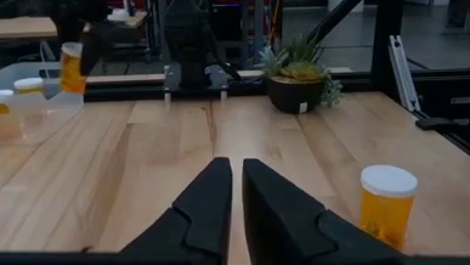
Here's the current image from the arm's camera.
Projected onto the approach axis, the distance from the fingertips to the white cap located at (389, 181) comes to 0.200 m.
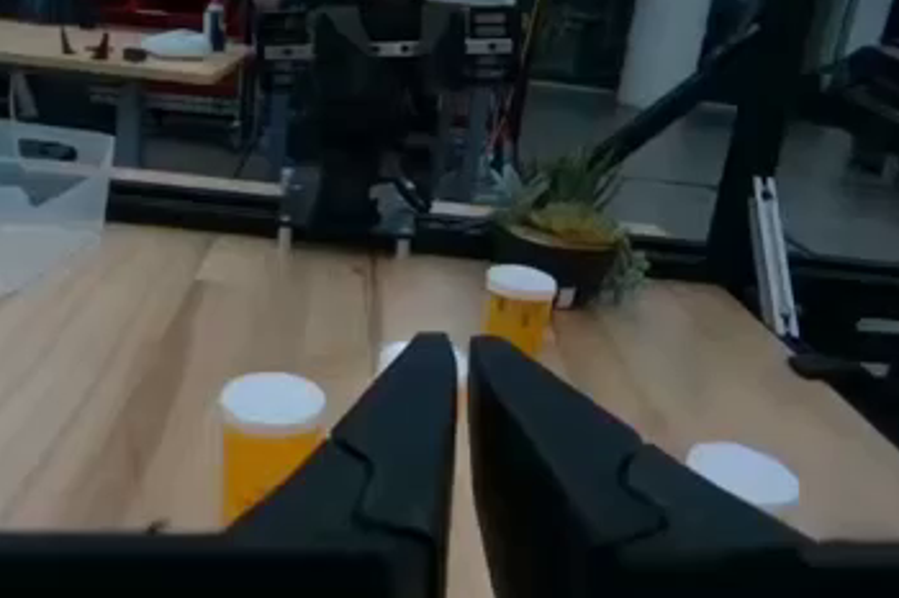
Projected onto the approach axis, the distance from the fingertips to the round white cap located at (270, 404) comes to 0.218 m.
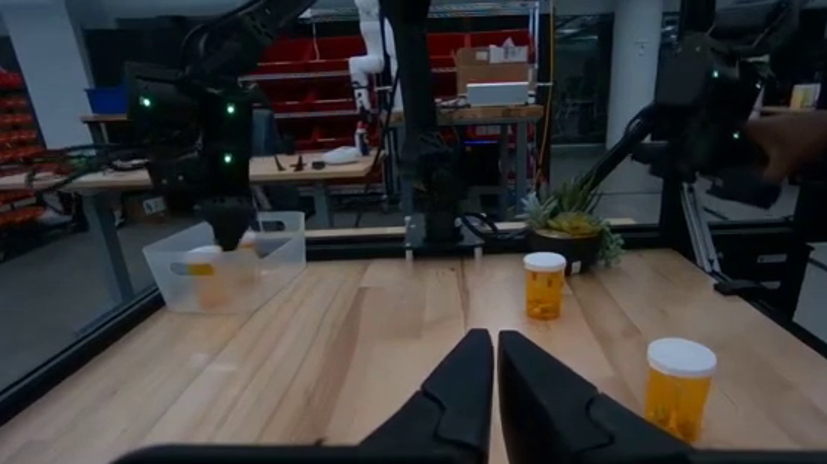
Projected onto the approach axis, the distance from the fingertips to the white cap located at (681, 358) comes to 0.200 m.
